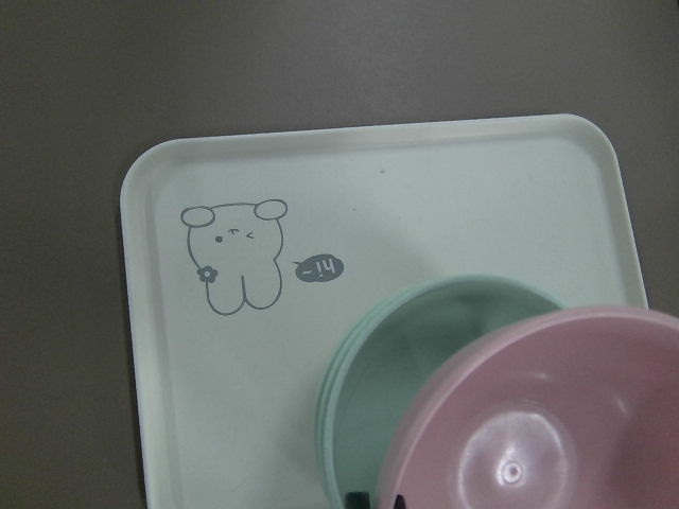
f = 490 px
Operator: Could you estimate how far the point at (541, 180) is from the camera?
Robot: Maybe 0.32 meters.
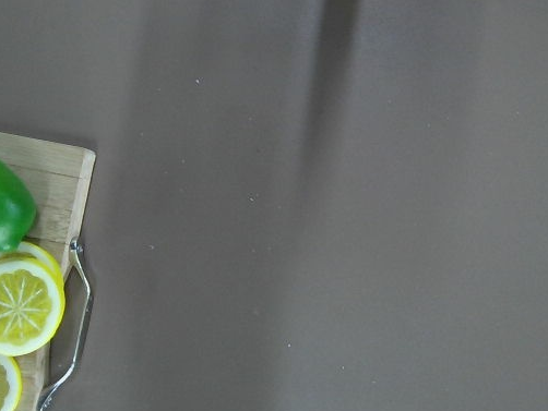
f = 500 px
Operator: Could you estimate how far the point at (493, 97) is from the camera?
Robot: Maybe 0.34 meters.
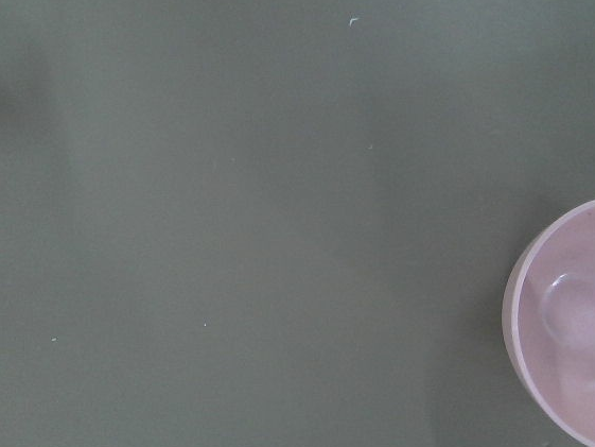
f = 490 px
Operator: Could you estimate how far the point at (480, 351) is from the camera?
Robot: Maybe 0.30 meters.
